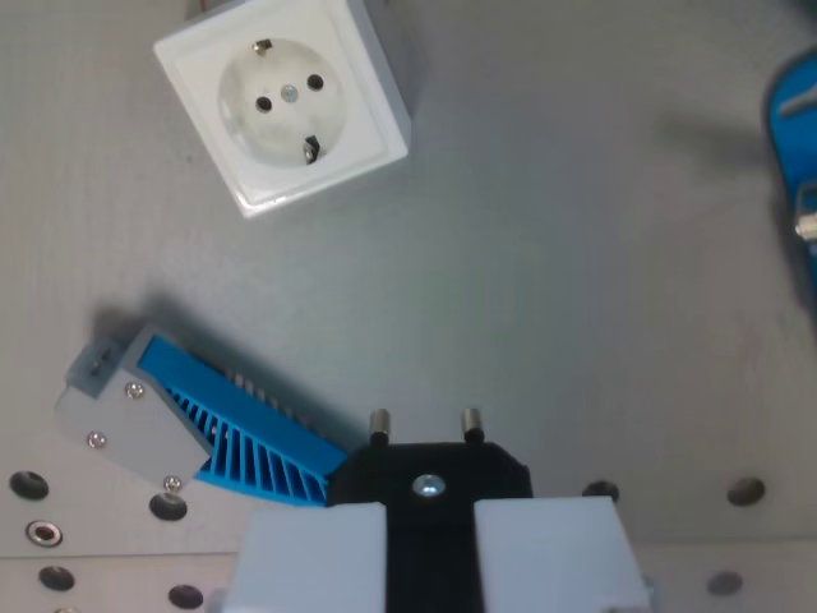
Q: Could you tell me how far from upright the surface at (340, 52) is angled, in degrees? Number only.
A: 84
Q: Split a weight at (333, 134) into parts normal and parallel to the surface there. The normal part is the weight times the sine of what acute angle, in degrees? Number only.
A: 22
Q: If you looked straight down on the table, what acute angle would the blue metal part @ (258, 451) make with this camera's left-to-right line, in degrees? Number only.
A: 40
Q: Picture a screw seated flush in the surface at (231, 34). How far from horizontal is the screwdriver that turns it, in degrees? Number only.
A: 70
